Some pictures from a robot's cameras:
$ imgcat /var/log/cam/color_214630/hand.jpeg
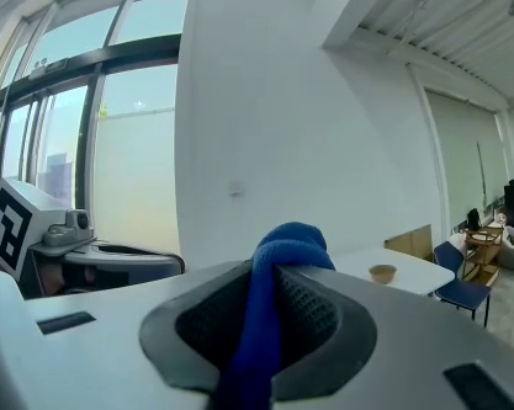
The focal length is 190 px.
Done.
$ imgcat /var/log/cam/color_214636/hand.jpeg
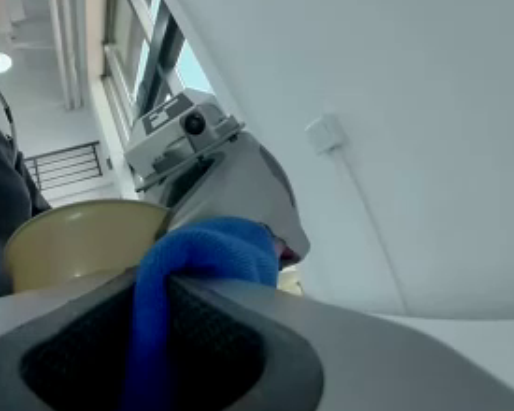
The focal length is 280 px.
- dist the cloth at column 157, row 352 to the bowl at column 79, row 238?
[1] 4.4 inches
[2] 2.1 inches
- [2]
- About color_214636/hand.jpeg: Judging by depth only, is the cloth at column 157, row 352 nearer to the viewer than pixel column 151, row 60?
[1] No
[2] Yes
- [2]
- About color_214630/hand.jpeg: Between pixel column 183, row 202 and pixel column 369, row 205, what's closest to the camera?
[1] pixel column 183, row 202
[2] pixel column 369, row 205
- [1]
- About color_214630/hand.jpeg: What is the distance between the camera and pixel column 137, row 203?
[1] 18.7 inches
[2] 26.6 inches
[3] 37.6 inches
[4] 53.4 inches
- [4]
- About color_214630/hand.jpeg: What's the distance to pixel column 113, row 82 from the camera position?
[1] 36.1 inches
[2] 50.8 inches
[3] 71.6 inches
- [2]
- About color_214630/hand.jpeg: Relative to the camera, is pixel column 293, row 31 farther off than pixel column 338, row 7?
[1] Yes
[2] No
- [1]
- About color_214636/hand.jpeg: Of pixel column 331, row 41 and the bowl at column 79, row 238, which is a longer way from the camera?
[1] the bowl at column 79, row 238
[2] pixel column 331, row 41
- [2]
